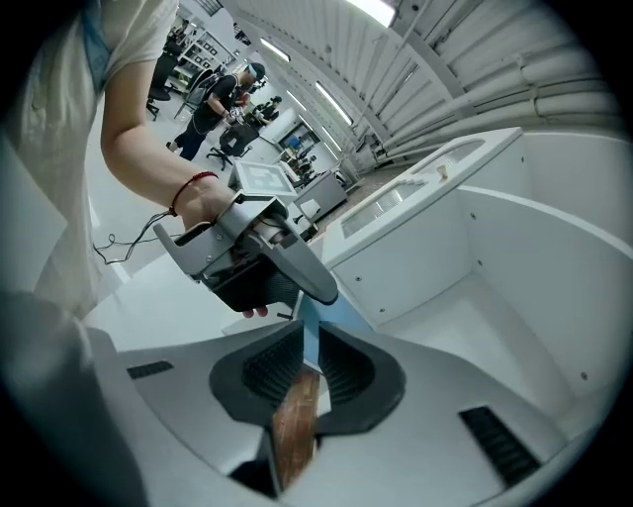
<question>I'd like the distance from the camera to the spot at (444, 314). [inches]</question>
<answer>It's roughly 10.7 in from the lens.</answer>
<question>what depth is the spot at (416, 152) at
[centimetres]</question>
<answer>It's about 140.7 cm away.</answer>
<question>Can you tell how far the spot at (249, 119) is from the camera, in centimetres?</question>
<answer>Estimated at 184.3 cm.</answer>
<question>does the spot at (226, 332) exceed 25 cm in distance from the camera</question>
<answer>Yes</answer>
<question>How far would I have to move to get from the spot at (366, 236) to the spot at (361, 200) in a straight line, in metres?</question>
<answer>My estimate is 1.834 m.</answer>
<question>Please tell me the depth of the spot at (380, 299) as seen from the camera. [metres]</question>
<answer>0.339 m, roughly.</answer>
